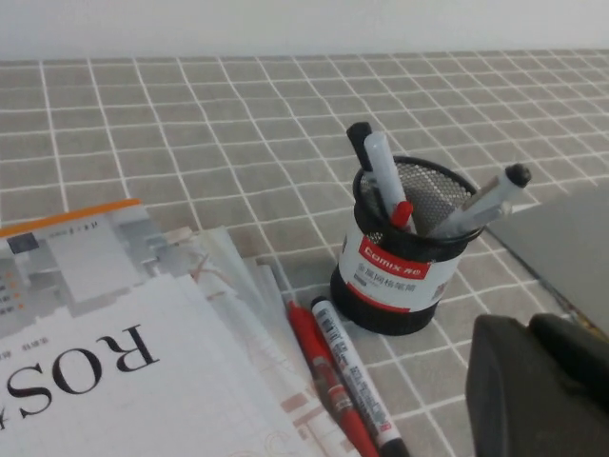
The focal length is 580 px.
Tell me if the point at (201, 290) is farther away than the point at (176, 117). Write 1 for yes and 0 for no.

0

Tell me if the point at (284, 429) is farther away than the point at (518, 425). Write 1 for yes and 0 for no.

1

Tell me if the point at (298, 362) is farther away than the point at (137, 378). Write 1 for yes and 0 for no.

1

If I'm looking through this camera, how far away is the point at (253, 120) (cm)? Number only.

65.0

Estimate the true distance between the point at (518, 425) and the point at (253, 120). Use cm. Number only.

60.1

